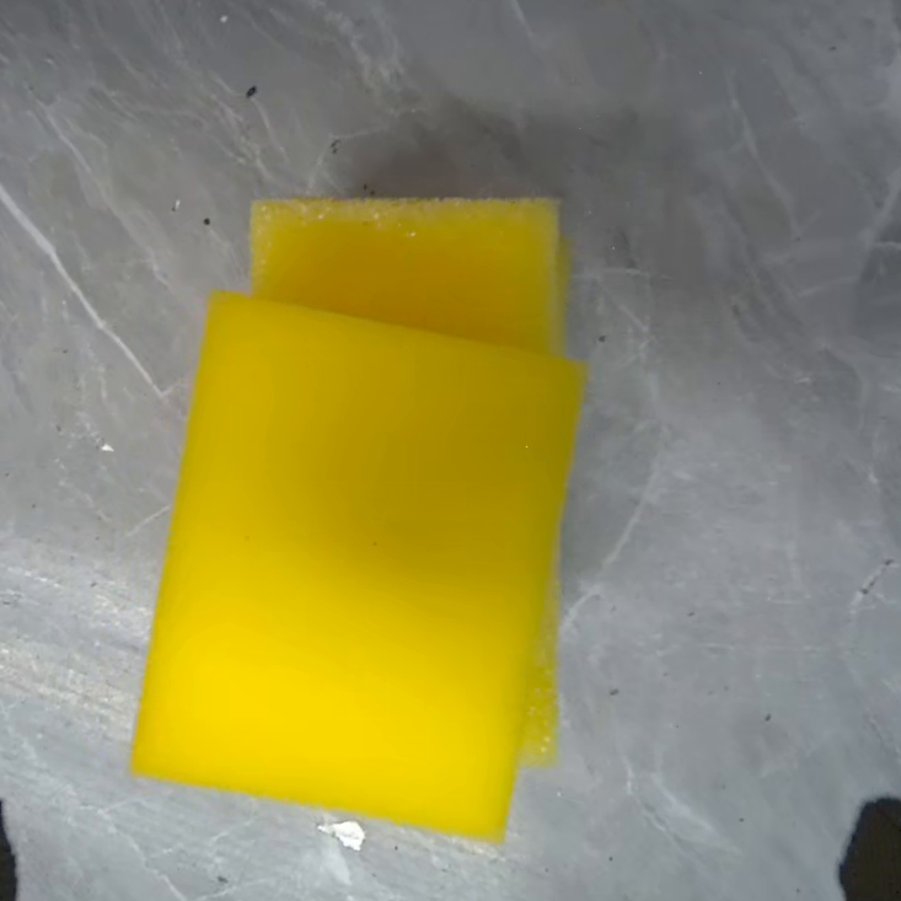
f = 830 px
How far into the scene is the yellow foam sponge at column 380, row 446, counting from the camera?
Approx. 15.7 cm

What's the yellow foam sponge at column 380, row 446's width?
Approx. 7.3 cm

